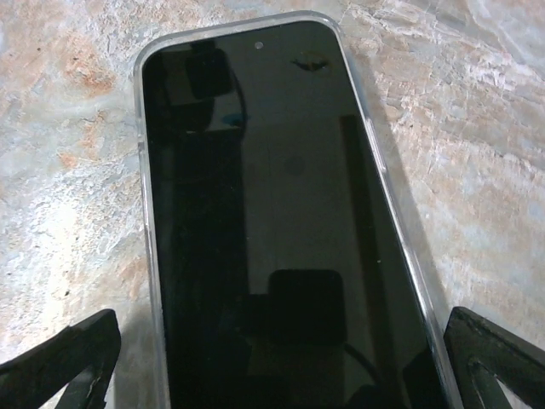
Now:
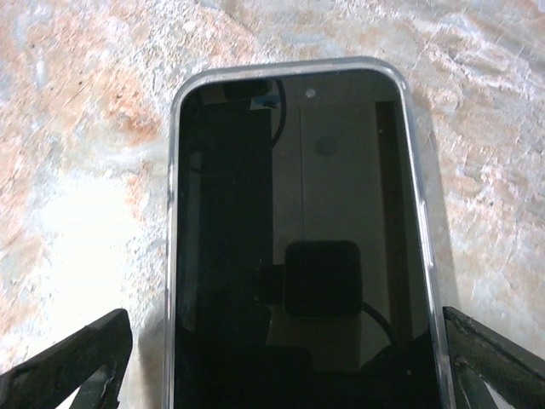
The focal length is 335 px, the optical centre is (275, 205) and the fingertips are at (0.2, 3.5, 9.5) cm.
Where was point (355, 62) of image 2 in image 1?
[294, 16]
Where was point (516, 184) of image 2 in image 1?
[431, 109]
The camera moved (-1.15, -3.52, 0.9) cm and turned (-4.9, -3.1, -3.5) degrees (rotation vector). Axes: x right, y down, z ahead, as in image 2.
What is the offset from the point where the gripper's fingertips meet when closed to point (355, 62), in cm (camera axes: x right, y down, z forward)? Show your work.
In image 1: (294, 16)
Lens distortion: small
With the camera's turn undone = (294, 16) rotated by (4.9, 3.1, 3.5) degrees = (327, -23)
Parallax in y = -23 - 62 = -85 px
Pixels from centre = -23 - 205 = -228 px
Depth = (focal length * move down - pixels from centre * move ahead) / parallax = (335 * (-3.52) - (-228) * 0.9) / (-85) = (-1179.2 - (-205.2)) / (-85) = -974 / (-85) = 11.5 cm
Right of the camera = (x - centre x) * depth / focal length = (355 - 275) * 11.5 / 335 = 2.7 cm
Down from the camera = (y - centre y) * depth / focal length = (62 - 205) * 11.5 / 335 = -4.9 cm
Offset = (right, down, depth) - fingertips = (2.7, -4.9, 11.5) - (0.2, 3.5, 9.5) = (2.5, -8.4, 2.0) cm
Between the fingers? no
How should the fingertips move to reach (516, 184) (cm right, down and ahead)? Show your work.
In image 1: (431, 109)
Lens distortion: small
With the camera's turn undone = (431, 109) rotated by (4.9, 3.1, 3.5) degrees = (465, 85)
Parallax in y = 85 - 184 = -99 px
Pixels from centre = 85 - 205 = -120 px
Depth = (focal length * move down - pixels from centre * move ahead) / parallax = (335 * (-3.52) - (-120) * 0.9) / (-99) = (-1179.2 - (-108)) / (-99) = -1071.2 / (-99) = 10.8 cm
Right of the camera = (x - centre x) * depth / focal length = (516 - 275) * 10.8 / 335 = 7.8 cm
Down from the camera = (y - centre y) * depth / focal length = (184 - 205) * 10.8 / 335 = -0.7 cm
Offset = (right, down, depth) - fingertips = (7.8, -0.7, 10.8) - (0.2, 3.5, 9.5) = (7.6, -4.2, 1.3) cm
Between the fingers? no
